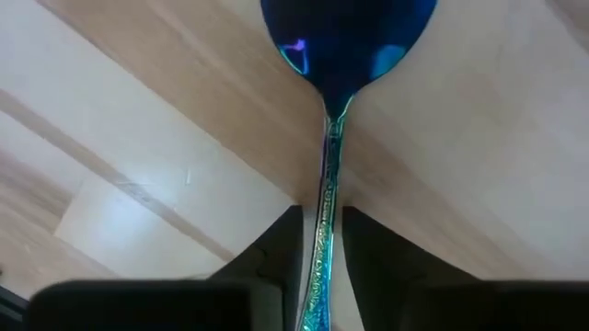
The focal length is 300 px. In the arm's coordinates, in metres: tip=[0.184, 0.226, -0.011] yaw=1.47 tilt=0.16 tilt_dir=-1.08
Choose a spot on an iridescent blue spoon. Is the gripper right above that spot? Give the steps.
Iridescent blue spoon: at (344, 39)
Where the gripper would land: (323, 217)
Error right in the picture: about 0.003 m
Error up in the picture: about 0.060 m
Picture right, in the arm's axes = (cos(yaw), sin(yaw)) = (cos(1.47), sin(1.47)) = (0.101, 0.995)
Picture up, in the arm's axes = (-sin(yaw), cos(yaw)) = (-0.995, 0.101)
Move = error right * picture right + error up * picture up = 0.003 * (0.101, 0.995) + 0.060 * (-0.995, 0.101) = (-0.059, 0.009) m
Goal = tip + move = (0.184, 0.226) + (-0.059, 0.009) = (0.125, 0.235) m
Length of the move = sqrt((-0.059)^2 + 0.009^2) = 0.060 m
Lined up (within 0.02 m)? 0.060 >= 0.02, so no
